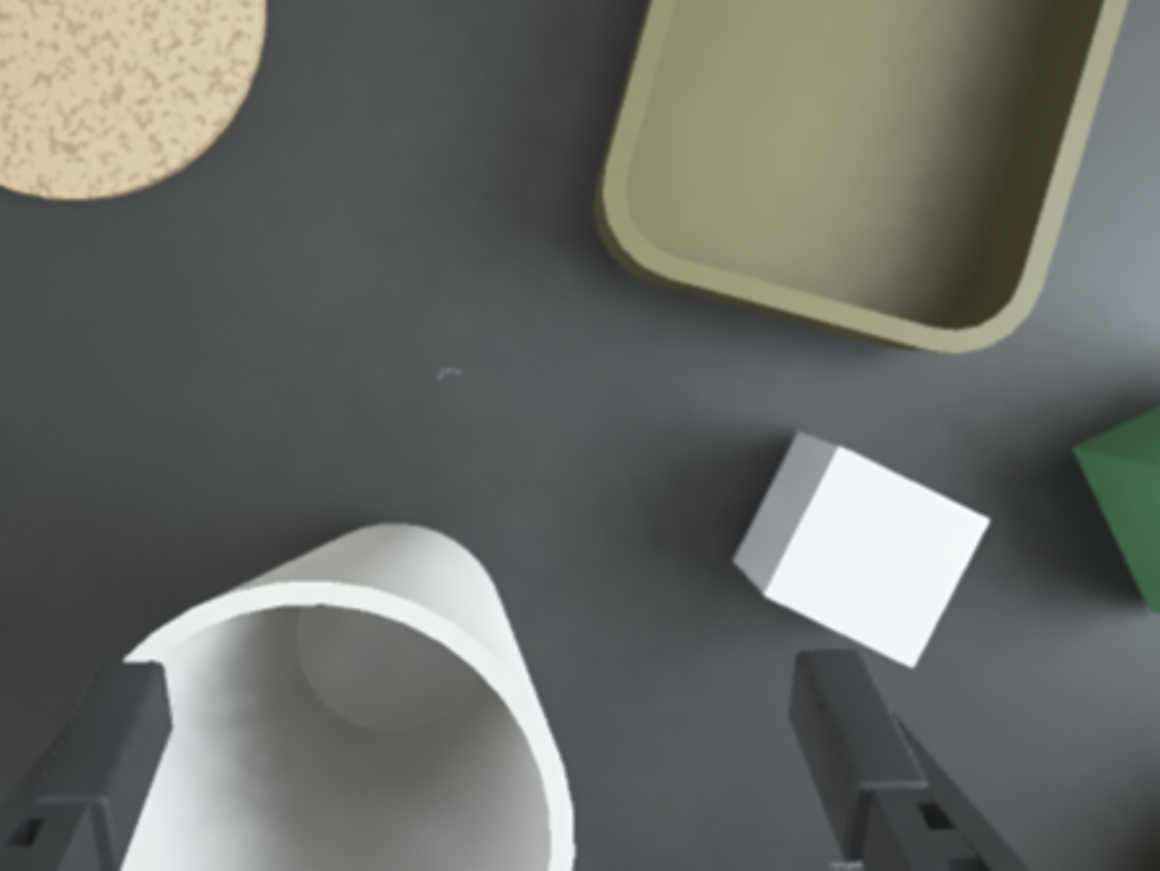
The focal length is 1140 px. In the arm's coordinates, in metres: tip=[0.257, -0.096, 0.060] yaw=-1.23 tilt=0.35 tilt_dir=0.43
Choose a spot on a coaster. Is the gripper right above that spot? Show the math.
Coaster: pixel (70, 27)
Spot straight below the gripper: (500, 498)
Error right in the picture ~ -0.096 m
Error up in the picture ~ 0.108 m
Picture right, in the arm's axes = (cos(yaw), sin(yaw)) = (cos(-1.23), sin(-1.23)) = (0.334, -0.942)
Picture up, in the arm's axes = (-sin(yaw), cos(yaw)) = (0.942, 0.334)
Move = error right * picture right + error up * picture up = -0.096 * (0.334, -0.942) + 0.108 * (0.942, 0.334) = (0.070, 0.127) m
New position = tip + move = (0.257, -0.096) + (0.070, 0.127) = (0.327, 0.031) m
Distance to move = sqrt(0.070**2 + 0.127**2) = 0.145 m
Lined up (within 0.02 m)? 0.145 >= 0.02, so no
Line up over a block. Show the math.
Block: pixel (859, 547)
Spot straight below the gripper: (500, 498)
Error right in the picture ~ 0.073 m
Error up in the picture ~ -0.006 m
Picture right, in the arm's axes = (cos(yaw), sin(yaw)) = (cos(-1.23), sin(-1.23)) = (0.334, -0.942)
Picture up, in the arm's axes = (-sin(yaw), cos(yaw)) = (0.942, 0.334)
Move = error right * picture right + error up * picture up = 0.073 * (0.334, -0.942) + (-0.006) * (0.942, 0.334) = (0.019, -0.071) m
New position = tip + move = (0.257, -0.096) + (0.019, -0.071) = (0.276, -0.167) m
Distance to move = sqrt(0.019**2 + (-0.071)**2) = 0.073 m
Lined up before moving (within 0.02 m)? 0.073 >= 0.02, so no
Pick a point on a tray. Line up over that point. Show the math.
Tray: pixel (870, 99)
Spot straight below the gripper: (500, 498)
Error right in the picture ~ 0.084 m
Error up in the picture ~ 0.090 m
Picture right, in the arm's axes = (cos(yaw), sin(yaw)) = (cos(-1.23), sin(-1.23)) = (0.334, -0.942)
Picture up, in the arm's axes = (-sin(yaw), cos(yaw)) = (0.942, 0.334)
Move = error right * picture right + error up * picture up = 0.084 * (0.334, -0.942) + 0.090 * (0.942, 0.334) = (0.113, -0.049) m
New position = tip + move = (0.257, -0.096) + (0.113, -0.049) = (0.370, -0.145) m
Distance to move = sqrt(0.113**2 + (-0.049)**2) = 0.123 m
Lined up before moving (within 0.02 m)? 0.123 >= 0.02, so no
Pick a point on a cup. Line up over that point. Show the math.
Cup: pixel (354, 722)
Spot straight below the gripper: (500, 498)
Error right in the picture ~ -0.034 m
Error up in the picture ~ -0.052 m
Picture right, in the arm's axes = (cos(yaw), sin(yaw)) = (cos(-1.23), sin(-1.23)) = (0.334, -0.942)
Picture up, in the arm's axes = (-sin(yaw), cos(yaw)) = (0.942, 0.334)
Move = error right * picture right + error up * picture up = -0.034 * (0.334, -0.942) + (-0.052) * (0.942, 0.334) = (-0.060, 0.015) m
New position = tip + move = (0.257, -0.096) + (-0.060, 0.015) = (0.197, -0.081) m
Distance to move = sqrt((-0.060)**2 + 0.015**2) = 0.062 m
Lined up before moving (within 0.02 m)? 0.062 >= 0.02, so no
